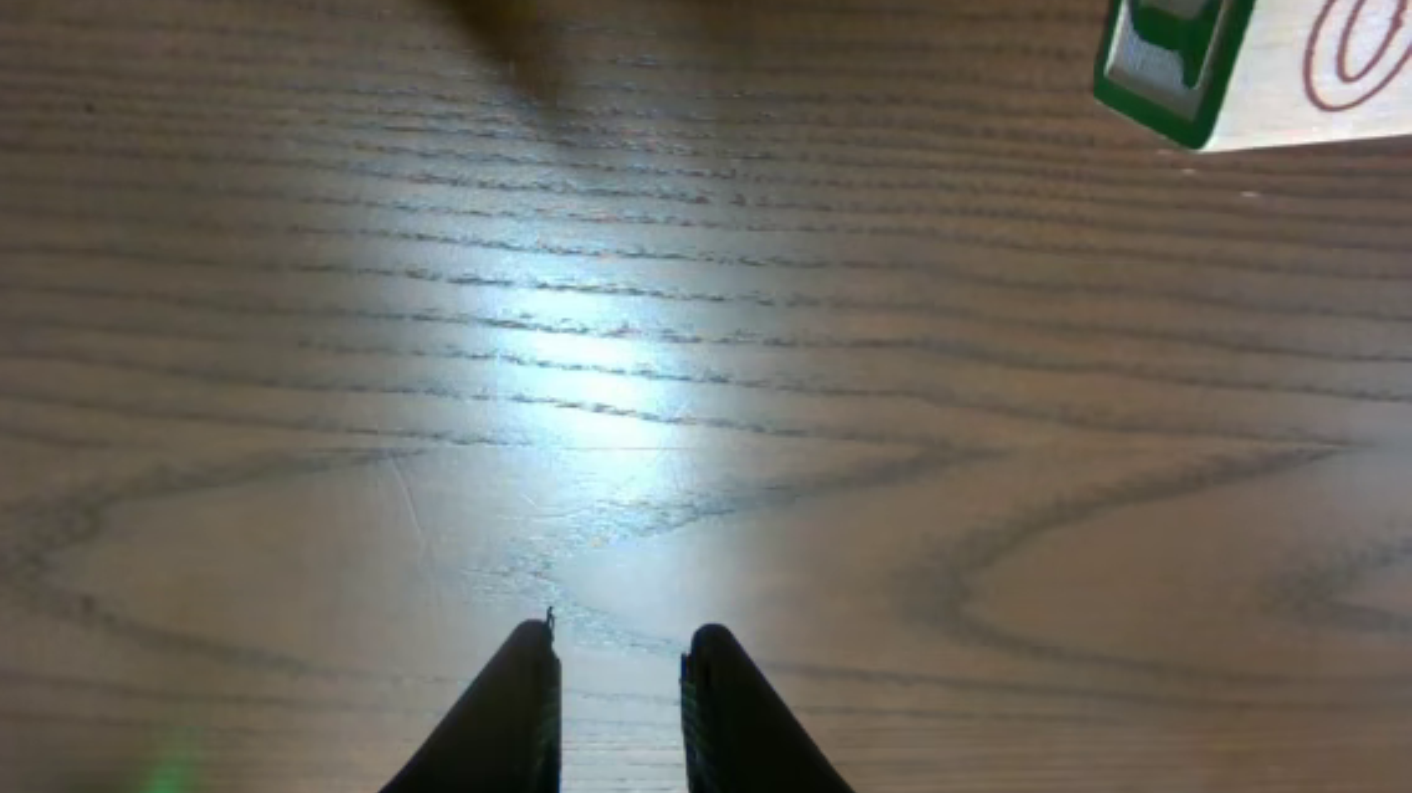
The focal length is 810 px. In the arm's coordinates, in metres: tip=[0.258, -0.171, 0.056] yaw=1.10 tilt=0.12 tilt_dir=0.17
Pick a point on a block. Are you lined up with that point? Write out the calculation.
Block: pixel (1254, 55)
Going straight down, the gripper lands at: (592, 367)
Offset right in the image ≈ 0.080 m
Offset up in the image ≈ 0.062 m
Image right, in the arm's axes = (cos(yaw), sin(yaw)) = (cos(1.10), sin(1.10)) = (0.454, 0.891)
Image up, in the arm's axes = (-sin(yaw), cos(yaw)) = (-0.891, 0.454)
Move = offset right × image right + offset up × image up = 0.080 × (0.454, 0.891) + 0.062 × (-0.891, 0.454) = (-0.019, 0.099) m
Target = tip + move = (0.258, -0.171) + (-0.019, 0.099) = (0.239, -0.072) m
Distance to move = √((-0.019)² + 0.099²) = 0.101 m
Lined up (within 0.02 m)? 0.101 ≥ 0.02, so no
